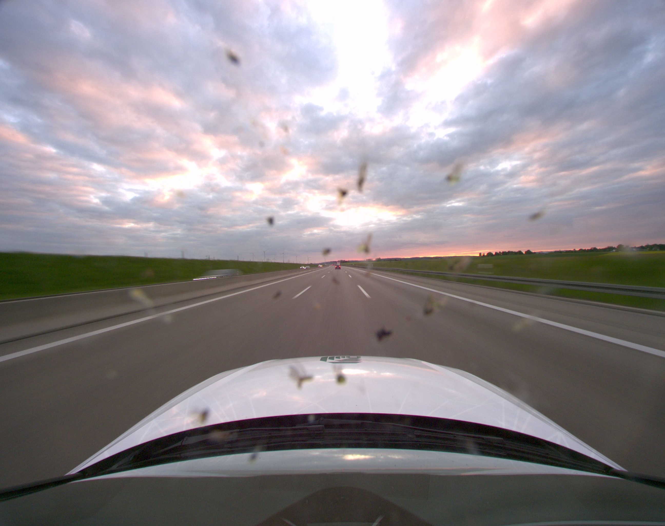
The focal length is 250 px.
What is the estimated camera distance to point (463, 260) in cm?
2553

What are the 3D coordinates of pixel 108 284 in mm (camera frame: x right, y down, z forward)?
(-27745, 2799, 30190)

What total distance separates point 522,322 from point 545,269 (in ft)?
35.5

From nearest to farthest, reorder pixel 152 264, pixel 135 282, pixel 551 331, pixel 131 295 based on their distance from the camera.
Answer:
pixel 551 331
pixel 131 295
pixel 135 282
pixel 152 264

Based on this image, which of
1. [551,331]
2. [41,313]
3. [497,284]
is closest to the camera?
[551,331]

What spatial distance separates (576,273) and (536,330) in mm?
9940

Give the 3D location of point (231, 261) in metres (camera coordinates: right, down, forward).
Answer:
(-32.80, 0.12, 77.07)

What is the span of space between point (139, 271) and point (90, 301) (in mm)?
37852

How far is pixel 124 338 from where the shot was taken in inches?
215

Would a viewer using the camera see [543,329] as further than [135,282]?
No

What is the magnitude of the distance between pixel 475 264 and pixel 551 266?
28.5 feet

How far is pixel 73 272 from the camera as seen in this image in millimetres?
28539

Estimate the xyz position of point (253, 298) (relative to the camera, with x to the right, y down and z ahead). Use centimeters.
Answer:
(-405, 174, 1201)

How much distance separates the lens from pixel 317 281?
2301 cm

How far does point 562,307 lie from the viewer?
8058 mm

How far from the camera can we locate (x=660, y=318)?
6406 mm

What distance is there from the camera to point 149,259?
144 ft

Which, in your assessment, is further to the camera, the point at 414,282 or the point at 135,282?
the point at 135,282

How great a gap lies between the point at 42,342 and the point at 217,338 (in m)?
3.59

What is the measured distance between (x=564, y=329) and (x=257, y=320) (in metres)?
7.42

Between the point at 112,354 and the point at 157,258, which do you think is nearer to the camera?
the point at 112,354

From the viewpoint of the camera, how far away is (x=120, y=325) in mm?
6718

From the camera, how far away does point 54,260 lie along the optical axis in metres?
28.7
